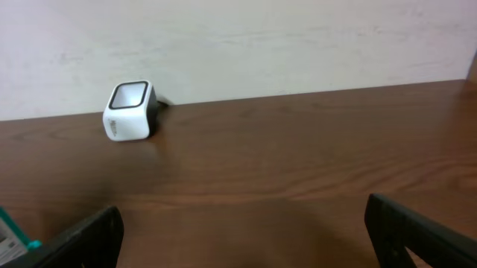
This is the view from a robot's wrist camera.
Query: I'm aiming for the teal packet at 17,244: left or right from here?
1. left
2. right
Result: 1.
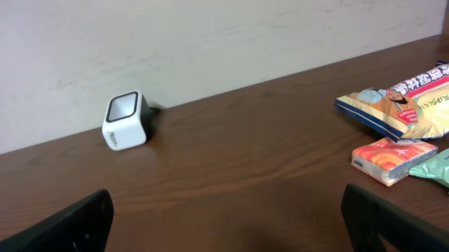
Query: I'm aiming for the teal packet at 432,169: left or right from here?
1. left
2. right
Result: 2.
